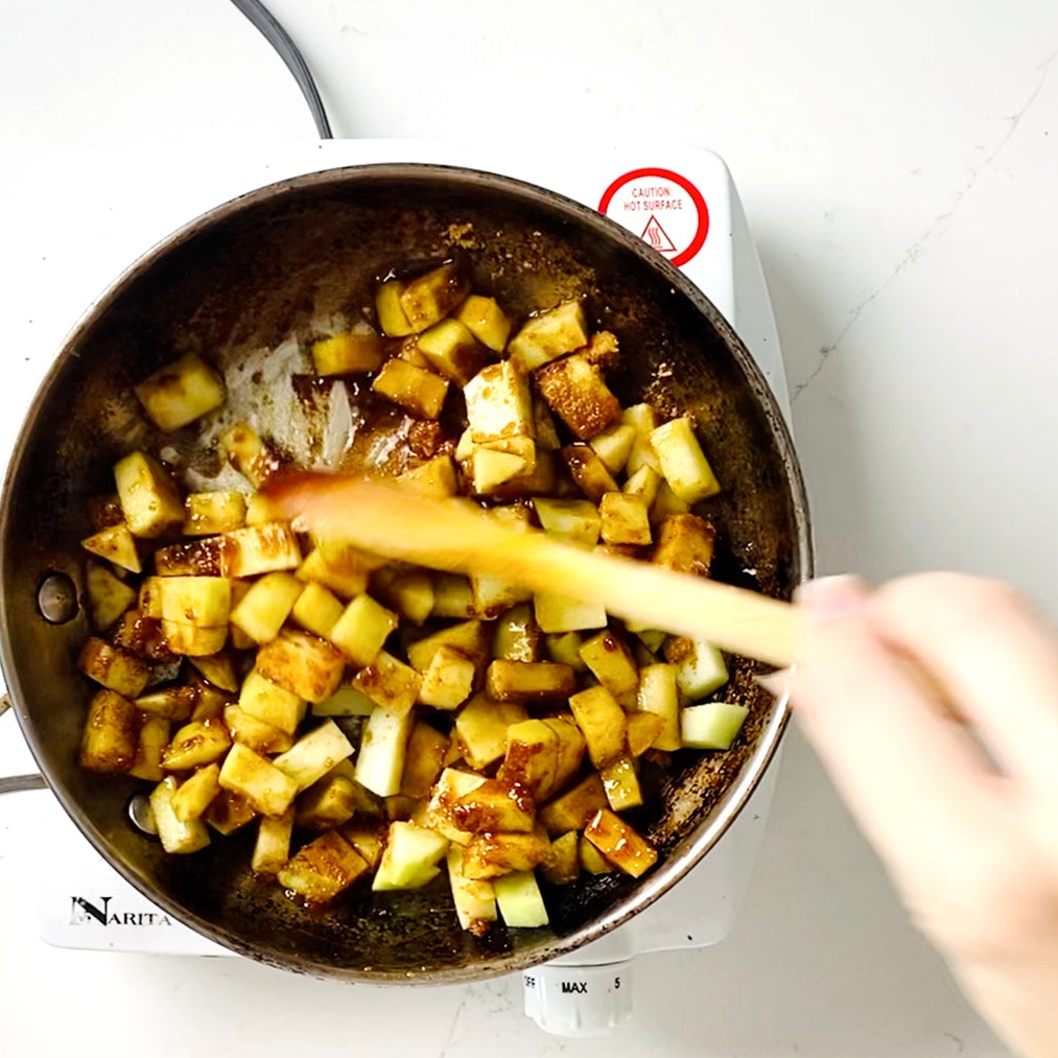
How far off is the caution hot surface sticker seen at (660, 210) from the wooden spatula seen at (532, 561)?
6.4 inches
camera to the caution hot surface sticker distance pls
23.5 inches
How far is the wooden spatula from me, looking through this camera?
20.1 inches
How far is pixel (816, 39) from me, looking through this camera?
26.3 inches
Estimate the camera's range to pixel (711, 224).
23.6 inches
